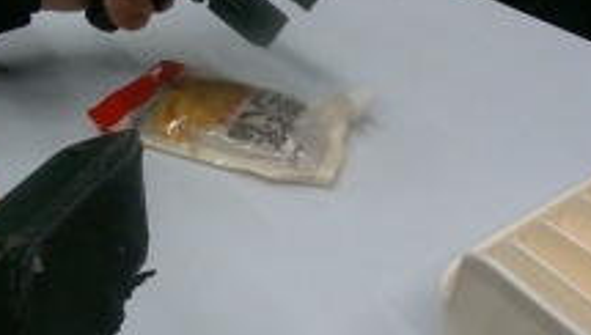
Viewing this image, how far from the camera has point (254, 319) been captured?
10.81 inches

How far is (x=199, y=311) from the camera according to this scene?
277mm

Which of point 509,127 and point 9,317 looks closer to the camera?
point 9,317

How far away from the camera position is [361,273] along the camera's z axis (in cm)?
29.9

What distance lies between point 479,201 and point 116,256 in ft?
0.967

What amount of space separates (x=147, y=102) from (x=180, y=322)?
0.176m

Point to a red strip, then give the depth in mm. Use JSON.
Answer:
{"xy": [130, 97], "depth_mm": 395}

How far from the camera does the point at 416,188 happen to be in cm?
35.5

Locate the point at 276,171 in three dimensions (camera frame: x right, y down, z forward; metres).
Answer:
(-0.011, 0.002, 0.350)

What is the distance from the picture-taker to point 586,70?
491 millimetres

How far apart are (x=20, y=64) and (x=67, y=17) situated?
0.288ft

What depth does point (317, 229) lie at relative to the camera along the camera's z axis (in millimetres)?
323

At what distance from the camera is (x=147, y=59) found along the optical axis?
46.6cm

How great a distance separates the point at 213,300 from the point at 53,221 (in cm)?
22.1

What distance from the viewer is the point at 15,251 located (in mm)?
63

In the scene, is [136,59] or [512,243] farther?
[136,59]

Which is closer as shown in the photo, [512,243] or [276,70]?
[512,243]

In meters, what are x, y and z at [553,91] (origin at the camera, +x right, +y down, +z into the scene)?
(0.204, -0.060, 0.459)
